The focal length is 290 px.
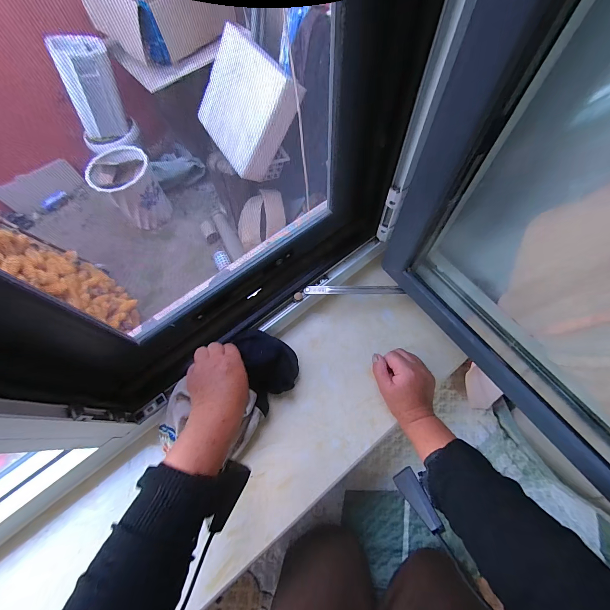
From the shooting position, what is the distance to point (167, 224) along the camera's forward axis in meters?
1.820

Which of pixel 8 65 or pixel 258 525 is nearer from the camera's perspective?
pixel 258 525

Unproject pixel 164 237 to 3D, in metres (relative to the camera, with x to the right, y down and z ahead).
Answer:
(-0.898, -0.427, 1.849)

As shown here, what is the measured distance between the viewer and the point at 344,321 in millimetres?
508

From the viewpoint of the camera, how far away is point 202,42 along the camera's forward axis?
135.4cm

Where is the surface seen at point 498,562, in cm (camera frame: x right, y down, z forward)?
(17.3, 23.0, 26.0)

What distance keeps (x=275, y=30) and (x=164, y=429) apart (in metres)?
1.666

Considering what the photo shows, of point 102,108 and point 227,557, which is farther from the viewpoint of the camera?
point 102,108

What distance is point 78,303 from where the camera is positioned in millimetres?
1269

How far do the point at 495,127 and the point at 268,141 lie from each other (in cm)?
115.3

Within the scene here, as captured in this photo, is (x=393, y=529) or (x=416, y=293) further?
(x=393, y=529)

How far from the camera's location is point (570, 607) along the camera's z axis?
0.217 m

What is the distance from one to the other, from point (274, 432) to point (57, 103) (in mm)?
2717

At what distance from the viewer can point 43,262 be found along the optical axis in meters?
1.170

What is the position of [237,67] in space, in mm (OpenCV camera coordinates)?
(-286, -1014, 1239)

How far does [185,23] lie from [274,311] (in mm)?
1534

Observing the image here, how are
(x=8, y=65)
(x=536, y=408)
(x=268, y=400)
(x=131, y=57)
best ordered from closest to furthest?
1. (x=536, y=408)
2. (x=268, y=400)
3. (x=131, y=57)
4. (x=8, y=65)

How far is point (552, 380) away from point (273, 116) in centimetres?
122.4

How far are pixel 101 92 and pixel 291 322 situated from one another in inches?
70.80

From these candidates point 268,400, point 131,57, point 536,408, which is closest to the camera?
point 536,408

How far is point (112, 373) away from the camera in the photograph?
0.390 metres

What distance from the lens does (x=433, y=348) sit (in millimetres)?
477

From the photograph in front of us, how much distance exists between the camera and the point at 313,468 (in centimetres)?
42.3
